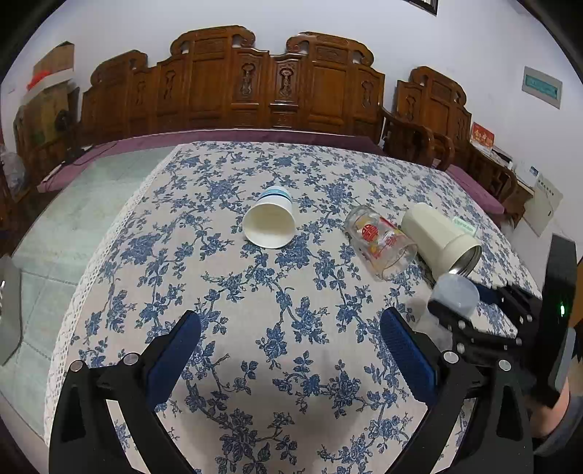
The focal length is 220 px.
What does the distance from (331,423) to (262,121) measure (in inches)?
52.42

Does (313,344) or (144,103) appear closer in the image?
(313,344)

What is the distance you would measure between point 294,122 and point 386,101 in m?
0.646

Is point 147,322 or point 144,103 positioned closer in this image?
point 147,322

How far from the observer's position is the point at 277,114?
3.666 ft

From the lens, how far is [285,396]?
177 mm

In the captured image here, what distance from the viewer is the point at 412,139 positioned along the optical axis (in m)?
0.828

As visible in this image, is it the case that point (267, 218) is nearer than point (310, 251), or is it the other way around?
point (267, 218)

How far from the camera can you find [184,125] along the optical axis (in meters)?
1.090

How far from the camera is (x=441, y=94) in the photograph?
1019 mm

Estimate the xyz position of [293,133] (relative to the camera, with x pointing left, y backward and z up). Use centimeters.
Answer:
(-1.2, -109.1, 61.3)

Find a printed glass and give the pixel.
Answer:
(381, 241)

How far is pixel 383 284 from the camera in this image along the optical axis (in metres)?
0.289

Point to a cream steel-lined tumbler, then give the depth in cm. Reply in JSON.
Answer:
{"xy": [441, 237], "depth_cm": 27.0}

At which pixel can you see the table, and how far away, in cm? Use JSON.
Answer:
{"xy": [219, 292], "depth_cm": 25.2}

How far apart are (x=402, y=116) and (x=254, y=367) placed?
5.110ft

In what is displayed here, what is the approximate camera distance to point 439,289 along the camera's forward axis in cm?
18.7

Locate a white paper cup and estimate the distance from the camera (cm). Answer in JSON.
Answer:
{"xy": [270, 221], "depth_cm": 29.5}

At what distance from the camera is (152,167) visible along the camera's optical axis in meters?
0.477

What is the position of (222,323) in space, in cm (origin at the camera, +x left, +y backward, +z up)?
(7.4, -22.5, -8.2)

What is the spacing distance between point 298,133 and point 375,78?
635 mm
